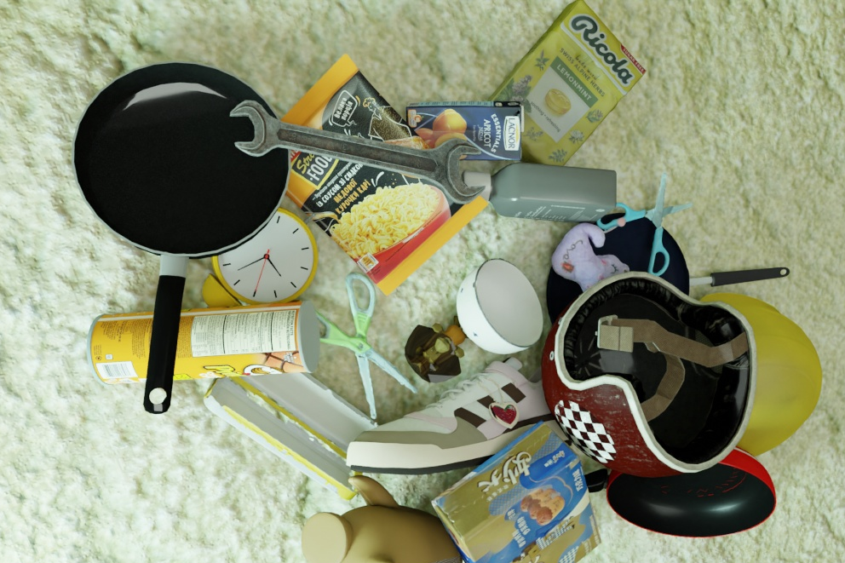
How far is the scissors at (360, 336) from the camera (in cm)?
90.8
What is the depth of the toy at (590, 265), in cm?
95.8
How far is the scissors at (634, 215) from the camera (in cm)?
98.7
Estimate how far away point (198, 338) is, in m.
0.772
